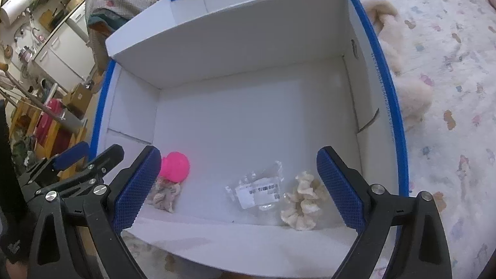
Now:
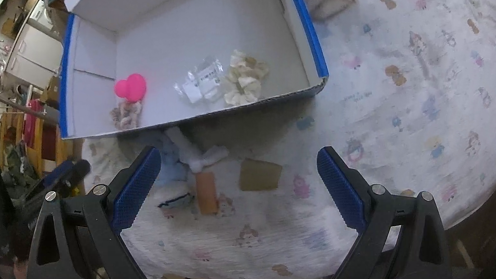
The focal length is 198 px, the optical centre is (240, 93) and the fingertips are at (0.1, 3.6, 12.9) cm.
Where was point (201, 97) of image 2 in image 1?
[254, 206]
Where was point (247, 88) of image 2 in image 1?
[309, 214]
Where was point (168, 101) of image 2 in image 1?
[213, 195]
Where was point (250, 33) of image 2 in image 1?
[319, 148]
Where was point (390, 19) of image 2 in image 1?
[448, 142]
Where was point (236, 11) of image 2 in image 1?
[306, 117]
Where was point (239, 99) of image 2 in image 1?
[296, 220]
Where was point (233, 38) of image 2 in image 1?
[300, 149]
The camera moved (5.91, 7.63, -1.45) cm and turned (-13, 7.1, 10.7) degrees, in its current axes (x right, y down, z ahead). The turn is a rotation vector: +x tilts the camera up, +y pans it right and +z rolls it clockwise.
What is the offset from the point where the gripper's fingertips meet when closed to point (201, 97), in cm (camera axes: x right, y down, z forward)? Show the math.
In image 1: (254, 206)
Lens distortion: too large to triangulate
Depth ≈ 25.1 cm
Right of the camera = (x − centre x) × depth ÷ focal length = (201 − 240) × 25.1 ÷ 198 = -4.9 cm
Down from the camera = (y − centre y) × depth ÷ focal length = (97 − 93) × 25.1 ÷ 198 = 0.5 cm
Offset = (right, down, depth) − fingertips = (-4.9, 0.5, 25.1) − (0.1, 3.6, 12.9) = (-5.0, -3.1, 12.2) cm
Would closing now pinch that exact spot? no
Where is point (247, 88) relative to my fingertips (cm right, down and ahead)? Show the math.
In image 1: (309, 214)
Lens distortion: too large to triangulate
Depth ≈ 21.3 cm
Right of the camera = (x − centre x) × depth ÷ focal length = (247 − 240) × 21.3 ÷ 198 = 0.8 cm
Down from the camera = (y − centre y) × depth ÷ focal length = (88 − 93) × 21.3 ÷ 198 = -0.5 cm
Offset = (right, down, depth) − fingertips = (0.8, -0.5, 21.3) − (0.1, 3.6, 12.9) = (0.7, -4.1, 8.4) cm
Would closing now pinch that exact spot? no
